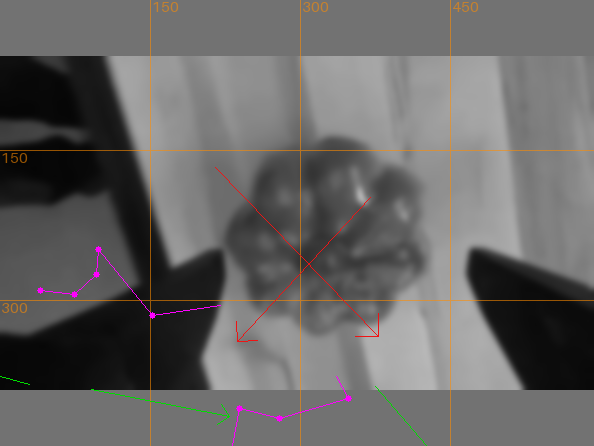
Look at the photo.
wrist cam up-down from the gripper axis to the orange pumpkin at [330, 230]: 0.7 centimetres up.
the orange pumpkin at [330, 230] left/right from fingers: 0.7 centimetres to the left.
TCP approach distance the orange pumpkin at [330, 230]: 1.0 centimetres.
